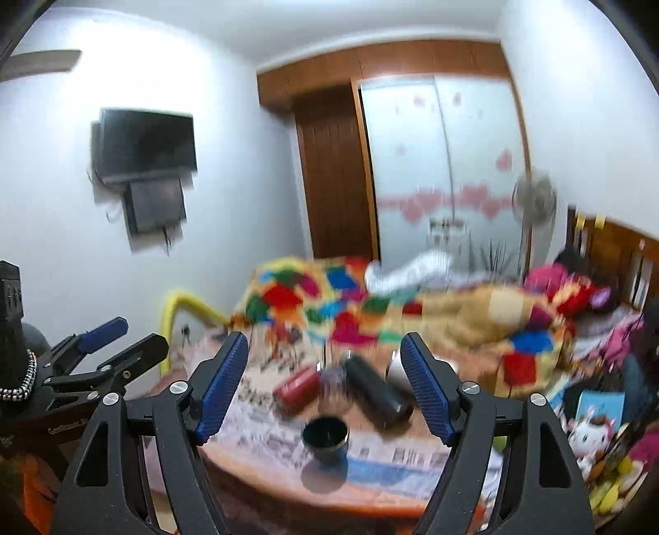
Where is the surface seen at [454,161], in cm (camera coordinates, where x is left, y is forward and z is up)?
(-115.9, 184.2, 96.5)

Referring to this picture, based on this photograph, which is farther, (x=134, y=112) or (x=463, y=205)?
(x=463, y=205)

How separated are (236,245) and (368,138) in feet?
4.96

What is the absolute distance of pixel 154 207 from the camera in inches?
47.66

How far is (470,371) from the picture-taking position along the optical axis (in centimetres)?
52.3

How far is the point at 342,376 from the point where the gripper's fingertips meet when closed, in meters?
0.37

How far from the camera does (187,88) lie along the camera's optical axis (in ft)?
4.40

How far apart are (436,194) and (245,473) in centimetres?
228.6

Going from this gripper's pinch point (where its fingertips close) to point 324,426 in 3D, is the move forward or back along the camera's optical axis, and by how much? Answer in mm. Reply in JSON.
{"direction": "forward", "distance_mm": 230}

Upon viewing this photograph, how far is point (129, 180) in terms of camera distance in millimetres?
1029

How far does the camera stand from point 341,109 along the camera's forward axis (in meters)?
2.58

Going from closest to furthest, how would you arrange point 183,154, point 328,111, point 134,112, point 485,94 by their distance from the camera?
point 134,112 → point 183,154 → point 485,94 → point 328,111

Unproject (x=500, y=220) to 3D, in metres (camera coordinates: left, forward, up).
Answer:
(-1.593, 1.828, 0.465)

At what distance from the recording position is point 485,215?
1876 millimetres

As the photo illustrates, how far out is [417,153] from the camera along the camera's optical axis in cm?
195.2

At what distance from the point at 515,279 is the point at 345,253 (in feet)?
6.60

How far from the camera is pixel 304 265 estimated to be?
1315 millimetres

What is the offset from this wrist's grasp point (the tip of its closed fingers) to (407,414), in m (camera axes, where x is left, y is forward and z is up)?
(-0.157, 0.266, -0.223)

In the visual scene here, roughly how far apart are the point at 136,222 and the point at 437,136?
2332 millimetres

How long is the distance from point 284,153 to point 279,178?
359 mm

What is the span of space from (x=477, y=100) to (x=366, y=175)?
1322 mm

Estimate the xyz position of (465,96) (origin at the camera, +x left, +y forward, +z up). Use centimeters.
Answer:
(-127.0, 157.6, 155.6)

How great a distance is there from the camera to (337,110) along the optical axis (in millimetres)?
2596

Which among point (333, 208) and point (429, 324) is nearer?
point (429, 324)

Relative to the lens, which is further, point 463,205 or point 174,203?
point 463,205

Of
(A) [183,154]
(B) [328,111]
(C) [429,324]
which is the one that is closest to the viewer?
(C) [429,324]

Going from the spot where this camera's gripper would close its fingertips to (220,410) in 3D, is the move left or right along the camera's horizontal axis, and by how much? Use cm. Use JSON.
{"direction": "left", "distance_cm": 3.7}
